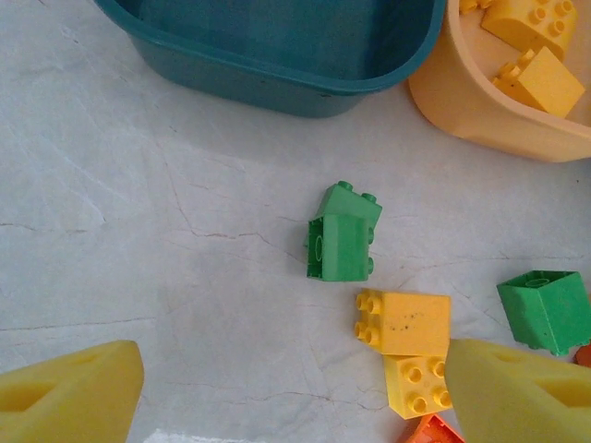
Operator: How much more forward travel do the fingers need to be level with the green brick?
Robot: 83 millimeters.
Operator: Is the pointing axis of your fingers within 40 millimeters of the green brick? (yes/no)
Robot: Yes.
